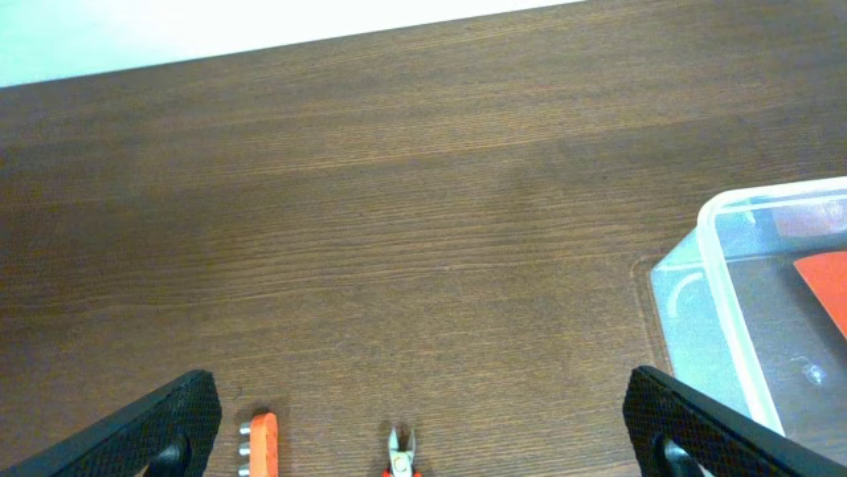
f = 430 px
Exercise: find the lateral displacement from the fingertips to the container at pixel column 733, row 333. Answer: right by 14.2 cm
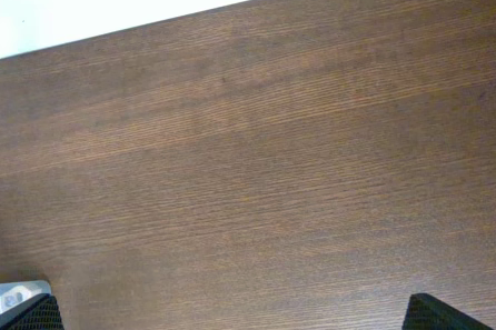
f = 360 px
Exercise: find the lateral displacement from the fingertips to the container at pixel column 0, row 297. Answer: left by 20.9 cm
